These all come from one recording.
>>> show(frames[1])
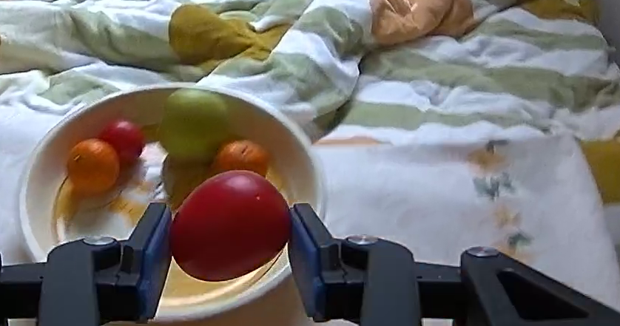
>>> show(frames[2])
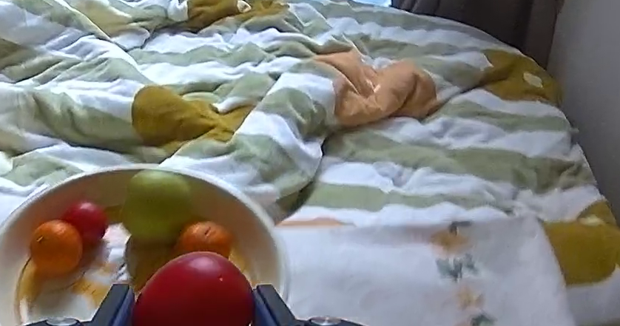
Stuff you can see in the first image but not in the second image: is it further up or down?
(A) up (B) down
(B) down
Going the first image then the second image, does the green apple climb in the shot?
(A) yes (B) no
(B) no
